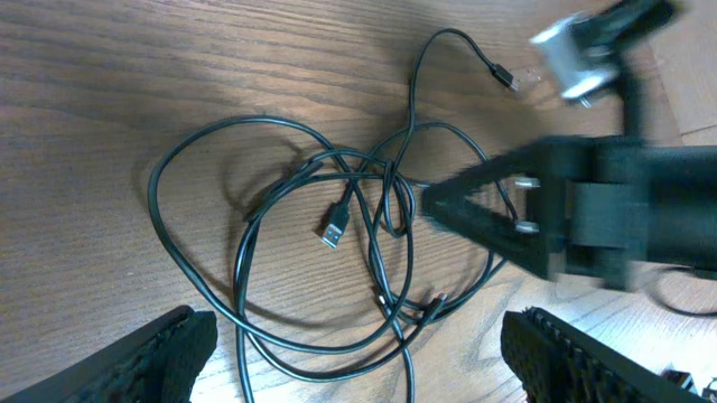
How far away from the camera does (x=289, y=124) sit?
267 mm

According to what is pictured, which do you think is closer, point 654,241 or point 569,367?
point 569,367

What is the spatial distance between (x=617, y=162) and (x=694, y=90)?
0.821 m

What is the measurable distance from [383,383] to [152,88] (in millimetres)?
254

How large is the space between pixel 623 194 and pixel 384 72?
238 millimetres

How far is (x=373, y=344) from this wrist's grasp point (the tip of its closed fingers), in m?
0.187

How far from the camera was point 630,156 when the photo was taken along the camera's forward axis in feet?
0.467

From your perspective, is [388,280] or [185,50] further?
[388,280]

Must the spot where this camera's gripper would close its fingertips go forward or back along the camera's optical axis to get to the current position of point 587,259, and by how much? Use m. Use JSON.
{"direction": "forward", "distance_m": 0.055}

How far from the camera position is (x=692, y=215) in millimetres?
144

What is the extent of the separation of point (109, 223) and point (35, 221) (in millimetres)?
31

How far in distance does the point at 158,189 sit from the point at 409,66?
0.248 metres

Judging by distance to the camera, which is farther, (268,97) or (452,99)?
(452,99)

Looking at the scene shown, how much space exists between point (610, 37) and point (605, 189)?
7.7 cm

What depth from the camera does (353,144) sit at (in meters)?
0.296

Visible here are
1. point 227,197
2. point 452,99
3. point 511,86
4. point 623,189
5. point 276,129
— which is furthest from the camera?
point 511,86

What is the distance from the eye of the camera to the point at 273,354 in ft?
0.754

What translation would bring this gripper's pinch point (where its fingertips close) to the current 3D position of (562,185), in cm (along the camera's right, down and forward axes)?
(8.6, -4.1, 5.8)

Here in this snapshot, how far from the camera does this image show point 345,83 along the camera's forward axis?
0.999ft

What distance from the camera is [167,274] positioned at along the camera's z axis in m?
0.208

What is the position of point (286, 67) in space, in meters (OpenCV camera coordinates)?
(-0.057, -0.103, 0.278)

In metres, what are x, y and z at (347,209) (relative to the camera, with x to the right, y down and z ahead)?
(-0.010, 0.006, 0.276)

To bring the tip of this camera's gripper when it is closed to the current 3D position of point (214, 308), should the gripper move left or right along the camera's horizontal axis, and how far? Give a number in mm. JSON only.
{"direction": "left", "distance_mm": 87}

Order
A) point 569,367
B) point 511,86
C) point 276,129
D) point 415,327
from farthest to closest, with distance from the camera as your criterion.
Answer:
point 511,86 > point 415,327 > point 276,129 > point 569,367

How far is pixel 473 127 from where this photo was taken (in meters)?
0.382

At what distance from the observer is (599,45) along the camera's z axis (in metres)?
0.168

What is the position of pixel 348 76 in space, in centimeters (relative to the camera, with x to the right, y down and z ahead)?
(-1.0, -10.6, 30.8)
